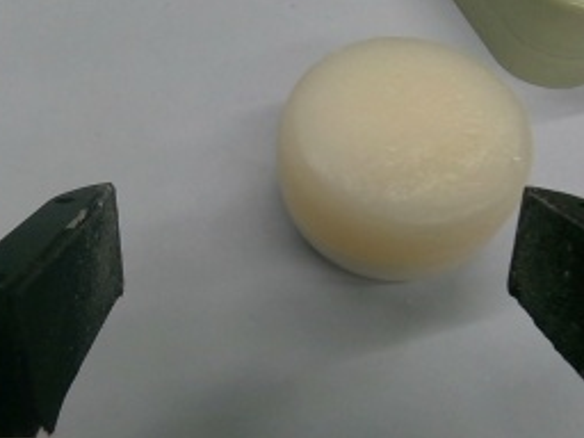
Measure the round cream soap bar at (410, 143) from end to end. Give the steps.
True span ≈ 6.5 cm
Edge pixels: (310, 244), (485, 70)
Span in the image = √((485 - 310)² + (244 - 70)²) = 247 px
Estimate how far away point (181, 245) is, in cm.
14.8
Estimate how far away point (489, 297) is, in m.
0.14
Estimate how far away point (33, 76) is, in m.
0.18
